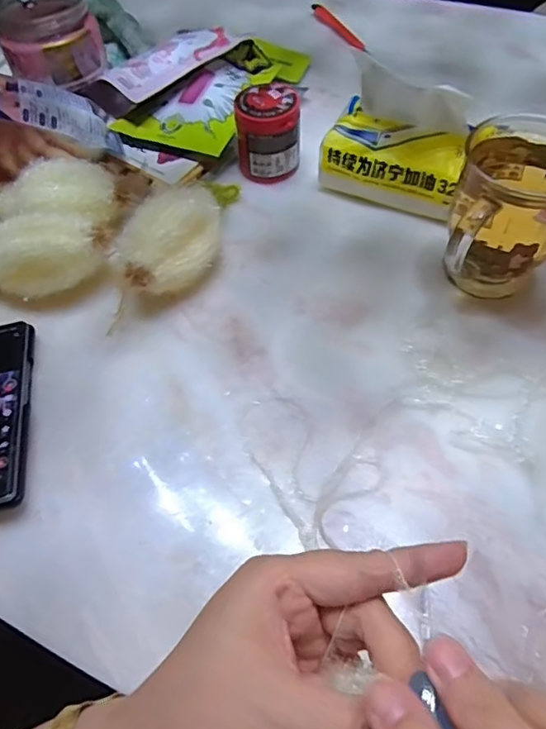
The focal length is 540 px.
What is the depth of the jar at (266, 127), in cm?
54.8
